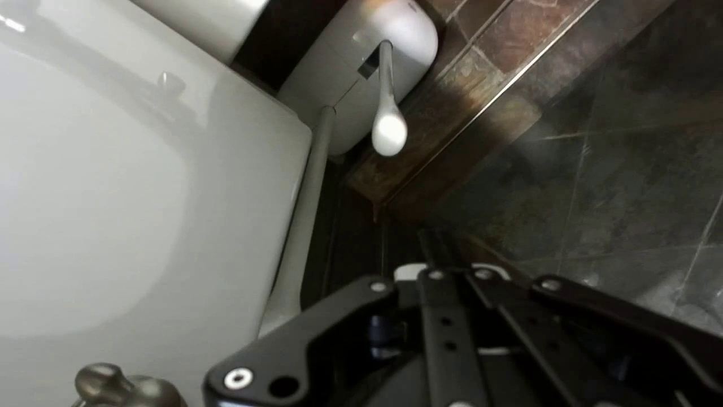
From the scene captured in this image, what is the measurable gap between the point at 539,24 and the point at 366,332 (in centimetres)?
55.2

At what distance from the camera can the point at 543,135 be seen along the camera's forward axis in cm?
75.8

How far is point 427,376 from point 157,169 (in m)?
0.22

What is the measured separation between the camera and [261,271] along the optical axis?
0.24m

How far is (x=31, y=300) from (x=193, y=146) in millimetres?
139

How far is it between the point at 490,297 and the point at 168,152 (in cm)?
22.2

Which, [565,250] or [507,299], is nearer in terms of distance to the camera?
[507,299]

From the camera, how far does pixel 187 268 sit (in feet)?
0.71

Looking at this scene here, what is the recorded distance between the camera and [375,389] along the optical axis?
88mm

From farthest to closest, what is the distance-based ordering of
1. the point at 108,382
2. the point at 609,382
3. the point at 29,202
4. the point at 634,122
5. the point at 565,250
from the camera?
1. the point at 565,250
2. the point at 634,122
3. the point at 29,202
4. the point at 108,382
5. the point at 609,382

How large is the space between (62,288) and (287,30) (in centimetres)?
58.5

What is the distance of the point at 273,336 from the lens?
0.10 m

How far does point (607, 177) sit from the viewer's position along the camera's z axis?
0.80 meters

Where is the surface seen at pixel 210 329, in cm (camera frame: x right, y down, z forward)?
(-7.5, 6.0, 20.2)

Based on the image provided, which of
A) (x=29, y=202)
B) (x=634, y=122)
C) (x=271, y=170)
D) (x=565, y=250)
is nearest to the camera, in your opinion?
(x=29, y=202)

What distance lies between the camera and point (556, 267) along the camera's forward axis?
0.96 meters

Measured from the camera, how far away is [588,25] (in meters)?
0.54

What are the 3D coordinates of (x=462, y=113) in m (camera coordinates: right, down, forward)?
(0.146, -0.139, 0.618)

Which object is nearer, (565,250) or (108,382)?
(108,382)

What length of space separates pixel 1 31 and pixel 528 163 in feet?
2.50

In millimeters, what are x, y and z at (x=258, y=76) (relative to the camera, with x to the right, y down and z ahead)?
(-179, -220, 701)

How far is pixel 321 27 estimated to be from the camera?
0.65 metres
